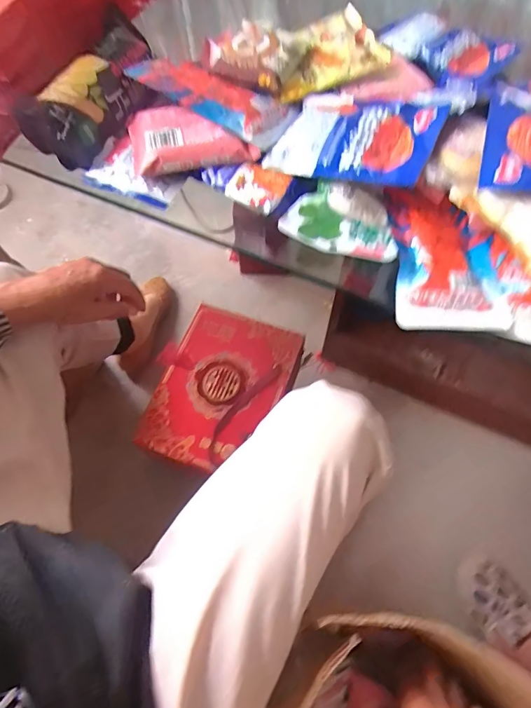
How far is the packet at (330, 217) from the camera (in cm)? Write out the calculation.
Edges: (277, 226), (397, 248)
Physical size ≈ 12.2 cm
Apparent size = √((397 − 277)² + (248 − 226)²) = 122 px
Focal length ≈ 410 px
Distance from the camera = focal length × physical size / apparent size = 410 × 12.2 / 122 = 41.0 cm
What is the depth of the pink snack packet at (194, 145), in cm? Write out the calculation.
Edges: (134, 169), (259, 150)
Physical size ≈ 13.9 cm
Apparent size = √((259 − 134)² + (169 − 150)²) = 126 px
Distance from the camera = focal length × physical size / apparent size = 410 × 13.9 / 126 = 45.2 cm
